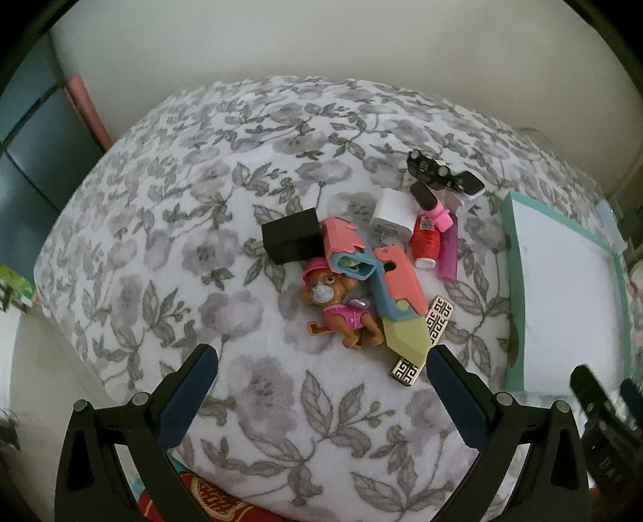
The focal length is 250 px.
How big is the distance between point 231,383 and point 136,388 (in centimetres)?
11.9

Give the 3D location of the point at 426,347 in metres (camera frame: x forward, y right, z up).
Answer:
(0.169, 0.080, -0.054)

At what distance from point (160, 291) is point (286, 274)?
5.75 inches

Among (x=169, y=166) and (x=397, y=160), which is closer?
(x=397, y=160)

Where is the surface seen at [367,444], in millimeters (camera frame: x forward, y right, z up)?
(164, 38, -136)

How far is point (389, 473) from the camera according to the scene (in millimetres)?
150

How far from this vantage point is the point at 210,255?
246 mm

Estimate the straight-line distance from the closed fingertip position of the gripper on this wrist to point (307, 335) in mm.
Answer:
78

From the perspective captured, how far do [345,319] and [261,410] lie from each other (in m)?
0.104

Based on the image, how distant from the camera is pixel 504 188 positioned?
0.858ft

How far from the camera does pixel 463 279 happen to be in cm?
21.7

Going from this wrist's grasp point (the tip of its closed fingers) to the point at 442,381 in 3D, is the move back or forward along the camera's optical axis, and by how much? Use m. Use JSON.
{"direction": "back", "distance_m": 0.039}

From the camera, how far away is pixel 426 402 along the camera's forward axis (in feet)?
0.571

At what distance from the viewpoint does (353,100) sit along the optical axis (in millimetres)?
367

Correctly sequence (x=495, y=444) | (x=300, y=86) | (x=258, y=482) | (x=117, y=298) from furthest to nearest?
(x=300, y=86) > (x=117, y=298) > (x=258, y=482) > (x=495, y=444)

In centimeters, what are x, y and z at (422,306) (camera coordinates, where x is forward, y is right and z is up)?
(18.2, 8.0, -2.4)

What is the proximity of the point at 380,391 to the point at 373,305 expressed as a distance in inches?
2.87

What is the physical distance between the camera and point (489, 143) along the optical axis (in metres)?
0.307

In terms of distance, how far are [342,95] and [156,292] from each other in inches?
17.70

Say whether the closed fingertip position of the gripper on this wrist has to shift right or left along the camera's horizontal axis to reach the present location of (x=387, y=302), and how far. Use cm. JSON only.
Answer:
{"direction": "right", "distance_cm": 5.2}

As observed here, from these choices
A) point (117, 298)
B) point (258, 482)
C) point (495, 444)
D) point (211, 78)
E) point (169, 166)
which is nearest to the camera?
point (495, 444)

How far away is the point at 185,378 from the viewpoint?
3.09 inches

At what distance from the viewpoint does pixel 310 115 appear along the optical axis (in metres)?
0.349

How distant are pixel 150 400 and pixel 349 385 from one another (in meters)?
0.156

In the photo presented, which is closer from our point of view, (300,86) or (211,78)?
(300,86)

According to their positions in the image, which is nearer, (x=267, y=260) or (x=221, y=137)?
(x=267, y=260)

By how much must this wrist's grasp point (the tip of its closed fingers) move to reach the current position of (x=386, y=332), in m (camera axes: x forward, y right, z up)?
(0.053, 0.052, -0.009)
